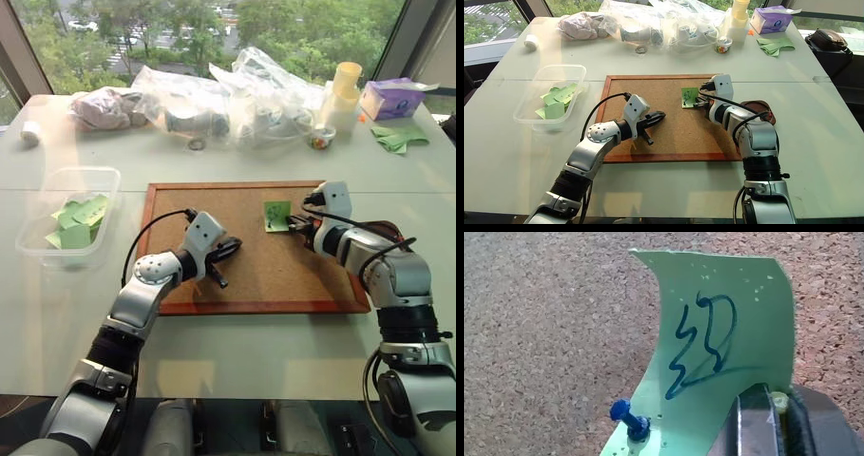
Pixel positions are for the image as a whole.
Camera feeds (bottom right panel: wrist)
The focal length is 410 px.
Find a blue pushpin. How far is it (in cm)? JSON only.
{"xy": [629, 419], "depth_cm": 11.3}
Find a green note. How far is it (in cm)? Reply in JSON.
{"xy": [705, 372], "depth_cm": 11.5}
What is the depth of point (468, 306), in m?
0.175
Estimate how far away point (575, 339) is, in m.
0.147
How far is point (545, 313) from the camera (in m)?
0.158
